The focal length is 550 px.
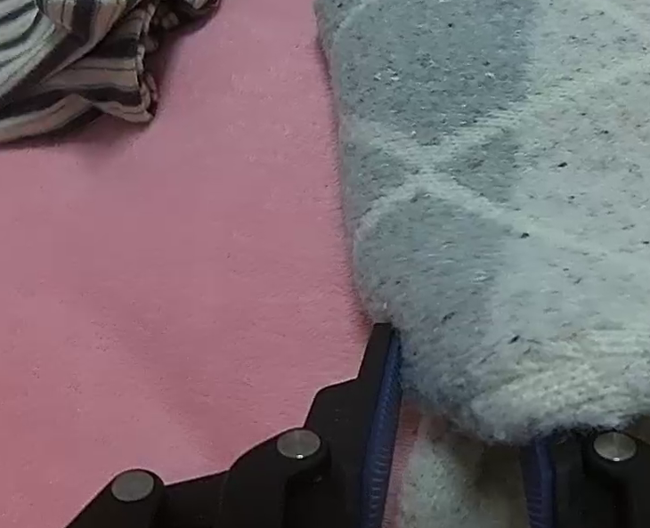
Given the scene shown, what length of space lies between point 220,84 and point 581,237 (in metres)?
0.147

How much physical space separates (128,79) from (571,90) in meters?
0.155

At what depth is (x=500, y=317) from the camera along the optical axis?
10.5 cm

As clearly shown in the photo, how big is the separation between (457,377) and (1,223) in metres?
0.199

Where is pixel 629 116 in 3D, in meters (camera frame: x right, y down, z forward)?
(0.077, -0.037, 0.121)

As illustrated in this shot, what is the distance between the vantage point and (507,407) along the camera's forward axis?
9.4 cm

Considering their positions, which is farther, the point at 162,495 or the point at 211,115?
the point at 211,115

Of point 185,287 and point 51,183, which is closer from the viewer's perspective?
point 185,287

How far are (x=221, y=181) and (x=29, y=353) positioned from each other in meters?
0.095

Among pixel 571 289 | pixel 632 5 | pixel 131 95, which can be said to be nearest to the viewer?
pixel 571 289

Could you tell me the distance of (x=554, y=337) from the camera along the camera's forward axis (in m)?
0.097

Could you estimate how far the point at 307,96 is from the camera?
0.612ft

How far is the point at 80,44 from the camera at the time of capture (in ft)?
0.577

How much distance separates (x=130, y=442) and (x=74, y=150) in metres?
0.124

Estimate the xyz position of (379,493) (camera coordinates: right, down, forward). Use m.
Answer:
(0.007, 0.037, 0.082)

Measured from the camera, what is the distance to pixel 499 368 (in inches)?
3.89

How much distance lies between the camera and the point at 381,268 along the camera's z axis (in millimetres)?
131

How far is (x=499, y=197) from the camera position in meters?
0.122

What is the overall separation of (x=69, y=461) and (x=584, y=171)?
0.566 feet

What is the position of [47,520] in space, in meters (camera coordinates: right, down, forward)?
(-0.094, 0.083, 0.148)

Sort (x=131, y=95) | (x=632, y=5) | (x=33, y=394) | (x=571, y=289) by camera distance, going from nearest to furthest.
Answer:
(x=571, y=289), (x=632, y=5), (x=33, y=394), (x=131, y=95)

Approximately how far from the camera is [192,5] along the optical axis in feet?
0.676

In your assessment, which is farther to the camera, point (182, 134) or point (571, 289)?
point (182, 134)
